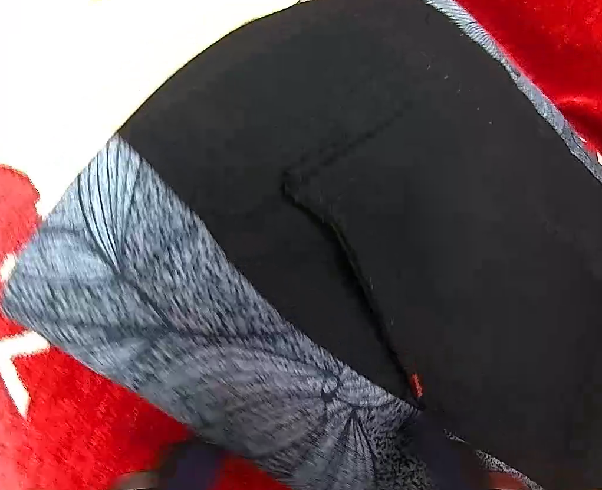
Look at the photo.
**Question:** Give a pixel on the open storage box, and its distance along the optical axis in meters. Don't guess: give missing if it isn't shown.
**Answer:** missing

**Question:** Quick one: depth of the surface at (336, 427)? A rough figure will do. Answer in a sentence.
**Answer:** It's roughly 0.10 metres from the lens.

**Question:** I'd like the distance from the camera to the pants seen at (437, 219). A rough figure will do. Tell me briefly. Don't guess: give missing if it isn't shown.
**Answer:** 0.14 metres from the camera.

